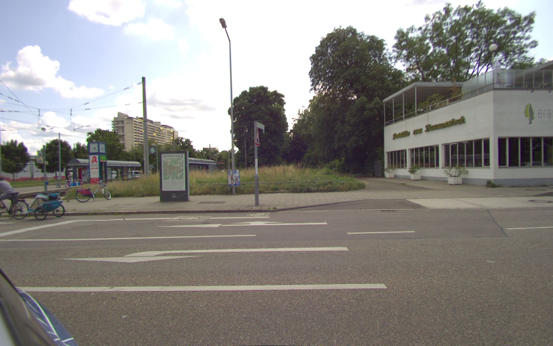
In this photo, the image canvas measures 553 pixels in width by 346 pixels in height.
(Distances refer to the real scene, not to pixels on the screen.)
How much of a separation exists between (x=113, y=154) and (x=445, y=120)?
82319 mm

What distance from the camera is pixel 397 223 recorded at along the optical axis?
7.38 m

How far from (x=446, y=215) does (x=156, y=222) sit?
29.5 ft

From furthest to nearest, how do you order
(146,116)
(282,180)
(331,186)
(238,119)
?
(238,119) > (146,116) > (282,180) > (331,186)

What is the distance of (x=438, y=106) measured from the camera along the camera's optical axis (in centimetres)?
1972

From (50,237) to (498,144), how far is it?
19.0m

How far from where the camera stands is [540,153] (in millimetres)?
18645

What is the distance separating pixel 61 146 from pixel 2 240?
8006cm

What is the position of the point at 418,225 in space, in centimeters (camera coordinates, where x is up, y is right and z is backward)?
(-127, 356, -701)

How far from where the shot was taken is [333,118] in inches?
1367

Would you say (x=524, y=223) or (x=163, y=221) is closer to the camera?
(x=524, y=223)

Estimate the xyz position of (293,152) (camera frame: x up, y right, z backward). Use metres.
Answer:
(4.80, 5.59, -74.19)

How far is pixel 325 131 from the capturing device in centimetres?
3859

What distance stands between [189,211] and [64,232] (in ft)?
13.8

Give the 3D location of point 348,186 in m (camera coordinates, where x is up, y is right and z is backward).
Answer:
(-0.80, 4.19, -15.69)

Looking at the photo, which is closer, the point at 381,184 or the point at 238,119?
the point at 381,184

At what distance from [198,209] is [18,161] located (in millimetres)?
72072

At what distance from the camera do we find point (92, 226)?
8942mm

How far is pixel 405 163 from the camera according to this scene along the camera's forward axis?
24156mm

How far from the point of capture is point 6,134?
83.6 ft

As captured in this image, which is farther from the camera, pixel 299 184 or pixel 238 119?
pixel 238 119

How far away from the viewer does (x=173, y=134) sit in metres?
62.6

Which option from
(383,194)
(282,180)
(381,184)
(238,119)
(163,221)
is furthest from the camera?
(238,119)
